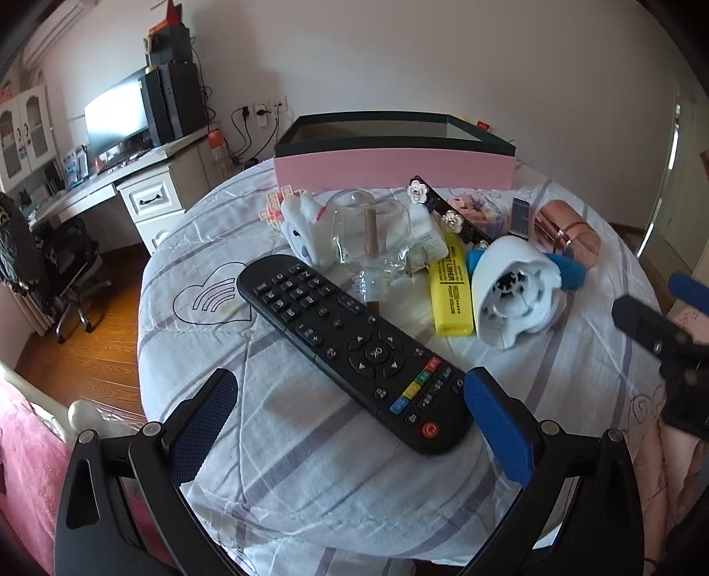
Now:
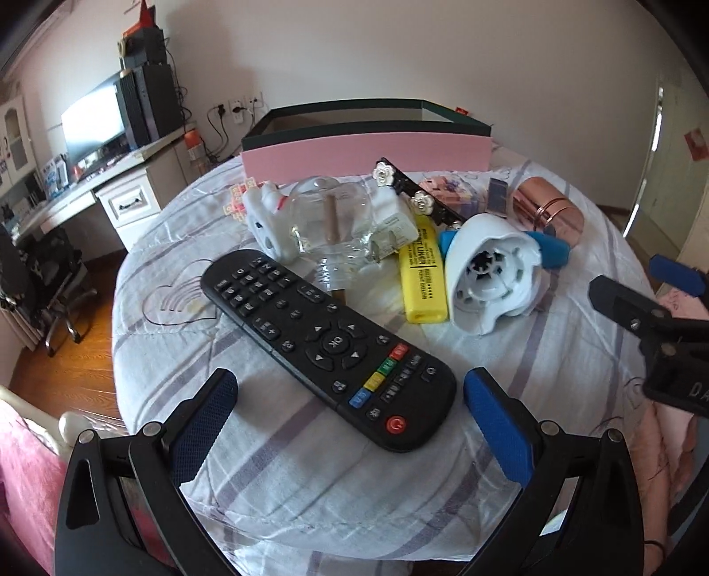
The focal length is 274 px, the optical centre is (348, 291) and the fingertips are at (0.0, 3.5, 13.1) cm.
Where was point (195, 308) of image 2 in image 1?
[228, 309]
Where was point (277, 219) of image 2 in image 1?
[315, 229]
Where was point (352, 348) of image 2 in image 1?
[392, 359]
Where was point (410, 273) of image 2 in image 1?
[440, 289]
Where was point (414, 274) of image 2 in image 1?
[443, 290]
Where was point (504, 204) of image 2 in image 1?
[526, 224]
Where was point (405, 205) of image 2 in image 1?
[436, 223]
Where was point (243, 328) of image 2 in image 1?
[284, 333]
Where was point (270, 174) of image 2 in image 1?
[302, 182]
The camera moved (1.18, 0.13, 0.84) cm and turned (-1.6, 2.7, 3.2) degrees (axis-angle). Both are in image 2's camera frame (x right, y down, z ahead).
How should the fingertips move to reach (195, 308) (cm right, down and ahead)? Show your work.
In image 1: (228, 309)
Lens distortion: too large to triangulate
Estimated depth ≈ 14.6 cm
Right of the camera ≈ -9.2 cm
Down from the camera ≈ 1.0 cm
From the fingertips = (right, down, depth) - fingertips = (-9.2, 1.0, 14.6) - (0.0, 3.5, 13.1) = (-9.2, -2.5, 1.5) cm
Between the fingers? no
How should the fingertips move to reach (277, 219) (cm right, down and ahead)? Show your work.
In image 1: (315, 229)
Lens distortion: too large to triangulate
Estimated depth ≈ 15.3 cm
Right of the camera ≈ -4.2 cm
Down from the camera ≈ -4.2 cm
From the fingertips = (right, down, depth) - fingertips = (-4.2, -4.2, 15.3) - (0.0, 3.5, 13.1) = (-4.2, -7.7, 2.2) cm
Between the fingers? no
